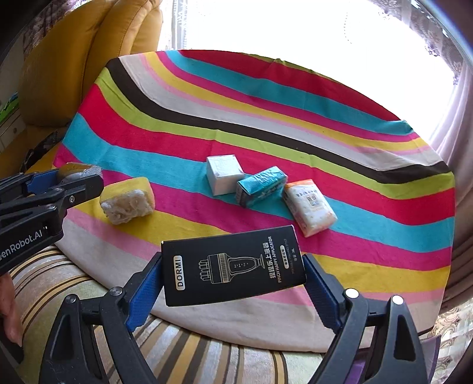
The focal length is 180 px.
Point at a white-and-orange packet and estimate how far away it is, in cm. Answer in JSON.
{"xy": [309, 207], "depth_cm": 21.8}
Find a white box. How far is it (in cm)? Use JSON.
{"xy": [223, 174], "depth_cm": 22.6}
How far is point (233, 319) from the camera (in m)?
0.157
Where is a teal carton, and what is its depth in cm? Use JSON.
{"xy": [260, 186], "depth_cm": 22.5}
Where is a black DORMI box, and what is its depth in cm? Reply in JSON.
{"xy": [233, 267], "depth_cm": 9.3}
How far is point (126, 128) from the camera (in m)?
0.316
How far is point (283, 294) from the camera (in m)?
0.176
